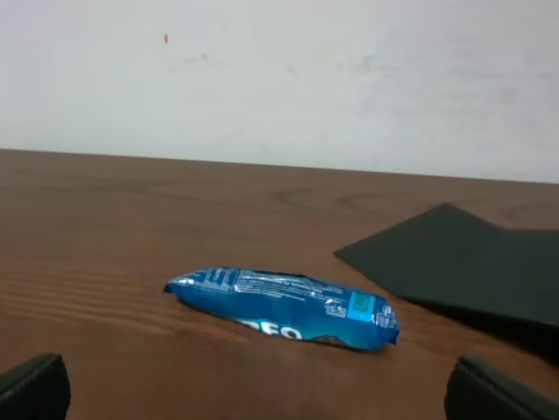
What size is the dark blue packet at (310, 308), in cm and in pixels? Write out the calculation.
Actual size ~ 17.8 cm
Opposite edges: (167, 285), (396, 323)
Apparent size = sqrt((396 - 167)**2 + (323 - 285)**2) = 232 px
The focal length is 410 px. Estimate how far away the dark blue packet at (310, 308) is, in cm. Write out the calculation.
Distance from the camera = focal length * actual size / apparent size = 410 * 17.8 / 232 = 31.5 cm
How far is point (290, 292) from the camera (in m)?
0.315
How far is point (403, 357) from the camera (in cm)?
31.4
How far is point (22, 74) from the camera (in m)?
0.607
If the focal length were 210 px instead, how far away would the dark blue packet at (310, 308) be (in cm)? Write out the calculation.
Distance from the camera = focal length * actual size / apparent size = 210 * 17.8 / 232 = 16.1 cm
